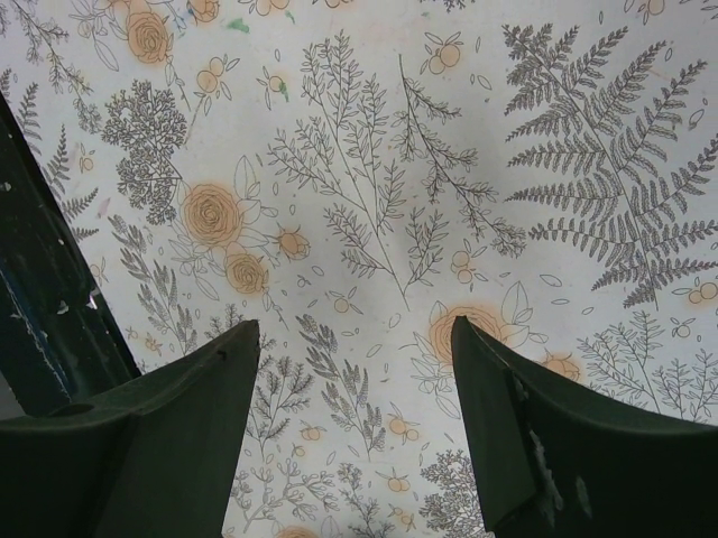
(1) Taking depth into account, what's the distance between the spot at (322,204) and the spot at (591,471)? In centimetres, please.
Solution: Close to 21.3 cm.
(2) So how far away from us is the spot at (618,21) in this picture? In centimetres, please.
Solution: It's roughly 19.9 cm from the lens.
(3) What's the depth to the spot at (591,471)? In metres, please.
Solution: About 0.061 m.
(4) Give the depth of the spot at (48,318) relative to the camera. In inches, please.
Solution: The depth is 13.1 in.
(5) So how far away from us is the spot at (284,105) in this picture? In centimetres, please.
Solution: The depth is 24.4 cm.
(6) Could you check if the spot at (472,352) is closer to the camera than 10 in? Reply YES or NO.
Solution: YES
